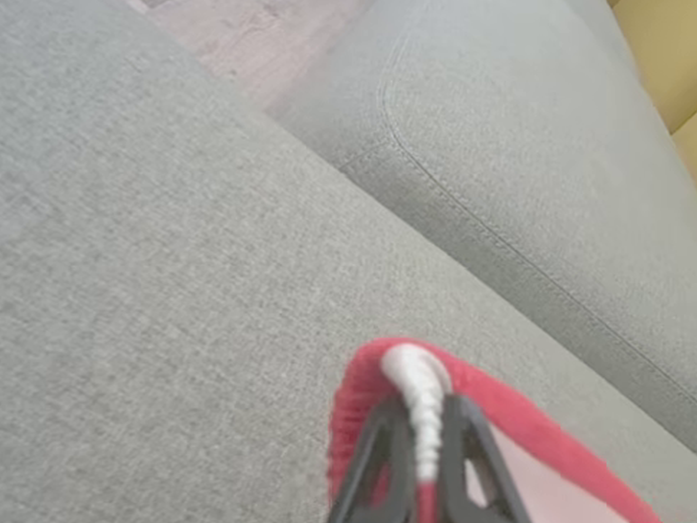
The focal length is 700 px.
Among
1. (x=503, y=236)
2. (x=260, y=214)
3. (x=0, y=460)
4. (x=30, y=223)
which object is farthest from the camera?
(x=503, y=236)

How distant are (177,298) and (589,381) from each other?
0.22m

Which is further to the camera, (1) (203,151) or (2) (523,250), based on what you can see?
(2) (523,250)

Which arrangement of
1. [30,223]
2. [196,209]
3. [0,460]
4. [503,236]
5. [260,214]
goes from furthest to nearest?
[503,236], [260,214], [196,209], [30,223], [0,460]

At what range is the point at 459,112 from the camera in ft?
1.80

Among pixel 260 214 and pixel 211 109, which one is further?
pixel 211 109

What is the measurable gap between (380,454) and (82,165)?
0.16m

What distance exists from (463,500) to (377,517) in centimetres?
1.0

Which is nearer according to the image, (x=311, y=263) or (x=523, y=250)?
(x=311, y=263)

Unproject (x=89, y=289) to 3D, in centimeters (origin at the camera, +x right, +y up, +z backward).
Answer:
(-6.4, -0.7, -18.2)

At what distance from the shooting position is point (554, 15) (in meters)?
1.11

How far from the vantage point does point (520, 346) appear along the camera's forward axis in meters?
0.31

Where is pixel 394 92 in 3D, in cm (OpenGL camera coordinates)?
(3.5, 12.4, -54.1)

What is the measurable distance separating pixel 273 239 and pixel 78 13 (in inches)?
4.72

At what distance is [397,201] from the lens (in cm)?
48.7

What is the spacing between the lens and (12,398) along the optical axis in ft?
0.49

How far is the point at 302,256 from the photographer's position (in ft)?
0.82

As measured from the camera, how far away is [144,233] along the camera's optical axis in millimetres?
209

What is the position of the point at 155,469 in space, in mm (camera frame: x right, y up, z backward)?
(-42, -46, -155)

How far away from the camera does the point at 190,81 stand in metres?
0.30

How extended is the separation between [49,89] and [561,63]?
2.425ft

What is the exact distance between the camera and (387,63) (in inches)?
23.35

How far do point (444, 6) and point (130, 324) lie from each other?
677 millimetres
